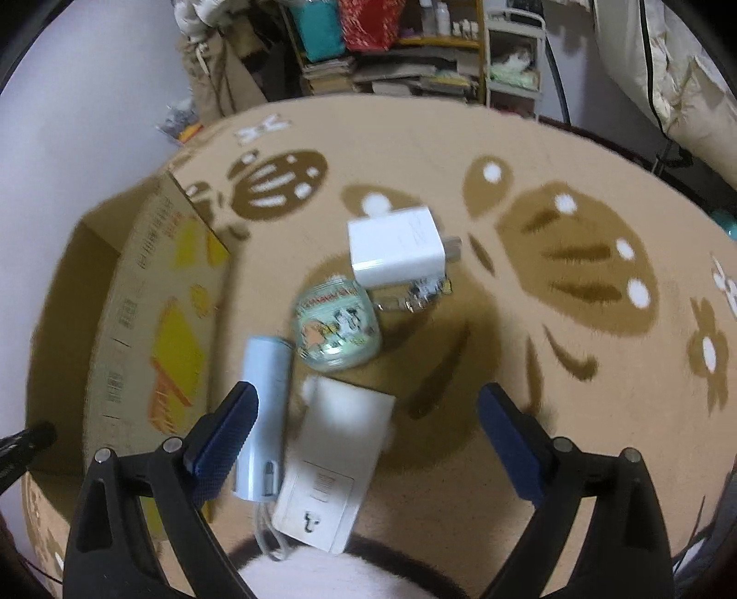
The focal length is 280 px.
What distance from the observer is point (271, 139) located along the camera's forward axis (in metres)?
0.326

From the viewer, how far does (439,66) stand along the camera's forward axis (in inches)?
28.55

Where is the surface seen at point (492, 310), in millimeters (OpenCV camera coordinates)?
(85, 3, 179)

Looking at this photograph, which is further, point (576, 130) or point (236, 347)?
point (576, 130)

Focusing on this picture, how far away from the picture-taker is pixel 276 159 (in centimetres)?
29.2

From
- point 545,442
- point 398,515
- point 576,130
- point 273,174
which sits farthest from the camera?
point 576,130

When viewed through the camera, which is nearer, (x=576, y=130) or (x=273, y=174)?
(x=273, y=174)

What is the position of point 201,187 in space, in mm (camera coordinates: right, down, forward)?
(-213, -152, 298)

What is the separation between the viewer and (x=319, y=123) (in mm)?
328

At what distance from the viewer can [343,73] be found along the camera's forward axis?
781mm

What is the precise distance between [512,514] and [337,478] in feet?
0.354

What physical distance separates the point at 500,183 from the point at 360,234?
0.145 meters

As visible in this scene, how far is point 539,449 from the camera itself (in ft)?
0.209

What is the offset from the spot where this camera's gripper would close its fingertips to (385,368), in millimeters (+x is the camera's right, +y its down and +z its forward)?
(11, 3, 48)

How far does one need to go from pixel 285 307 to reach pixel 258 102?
1.137m

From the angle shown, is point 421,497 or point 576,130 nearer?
point 421,497

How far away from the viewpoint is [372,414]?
0.507 feet

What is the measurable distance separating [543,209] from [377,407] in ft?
0.687

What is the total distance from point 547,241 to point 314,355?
0.195 m

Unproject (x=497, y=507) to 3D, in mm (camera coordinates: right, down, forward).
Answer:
(77, 119, 123)

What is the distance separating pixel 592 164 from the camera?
0.753ft

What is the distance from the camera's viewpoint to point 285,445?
162 millimetres

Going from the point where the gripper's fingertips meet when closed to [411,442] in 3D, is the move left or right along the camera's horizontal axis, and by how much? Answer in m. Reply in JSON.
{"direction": "right", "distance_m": 0.025}

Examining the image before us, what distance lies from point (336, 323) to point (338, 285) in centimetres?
2.6

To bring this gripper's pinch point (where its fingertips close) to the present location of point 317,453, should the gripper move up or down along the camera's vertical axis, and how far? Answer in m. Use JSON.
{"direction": "down", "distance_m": 0.049}

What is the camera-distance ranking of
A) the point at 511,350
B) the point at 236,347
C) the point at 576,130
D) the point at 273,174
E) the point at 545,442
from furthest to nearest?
the point at 576,130 > the point at 273,174 > the point at 236,347 > the point at 511,350 > the point at 545,442

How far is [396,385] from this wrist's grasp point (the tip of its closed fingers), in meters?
0.047
